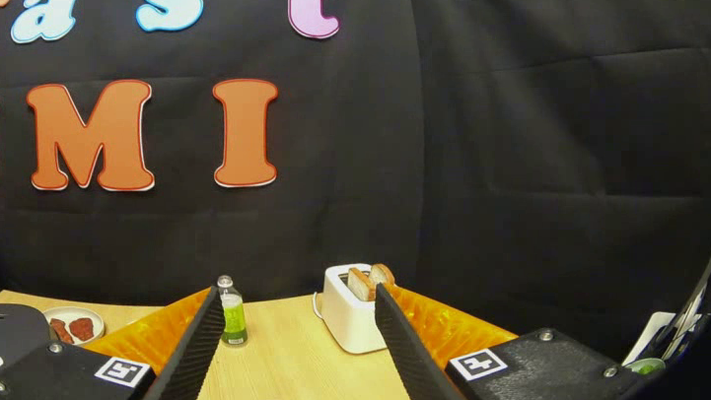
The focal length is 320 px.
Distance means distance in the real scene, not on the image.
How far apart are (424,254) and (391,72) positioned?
2.228 ft

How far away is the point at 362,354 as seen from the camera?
0.609 meters

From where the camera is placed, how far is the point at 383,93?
89.7cm

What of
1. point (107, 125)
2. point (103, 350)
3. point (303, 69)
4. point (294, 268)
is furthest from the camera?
point (294, 268)

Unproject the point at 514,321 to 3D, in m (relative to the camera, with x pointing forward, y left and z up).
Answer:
(0.779, -0.479, -0.417)

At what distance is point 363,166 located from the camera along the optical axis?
3.008 feet

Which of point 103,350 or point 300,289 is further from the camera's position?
point 300,289

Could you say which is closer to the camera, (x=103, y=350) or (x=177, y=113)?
(x=103, y=350)

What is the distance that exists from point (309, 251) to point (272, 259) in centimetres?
10.9

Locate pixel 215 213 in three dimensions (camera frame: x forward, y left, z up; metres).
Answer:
(0.759, 0.358, -0.048)

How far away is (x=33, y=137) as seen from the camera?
1.539 feet

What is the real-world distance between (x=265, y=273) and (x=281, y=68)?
65.2 centimetres

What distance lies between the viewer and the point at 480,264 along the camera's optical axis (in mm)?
881

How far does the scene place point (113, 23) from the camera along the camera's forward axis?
0.496 meters

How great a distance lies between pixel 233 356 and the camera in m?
0.570

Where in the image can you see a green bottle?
(231, 312)

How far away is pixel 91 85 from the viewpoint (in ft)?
1.699

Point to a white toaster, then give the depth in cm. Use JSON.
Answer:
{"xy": [349, 310], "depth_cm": 56.8}

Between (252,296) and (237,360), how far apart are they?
31.8 centimetres
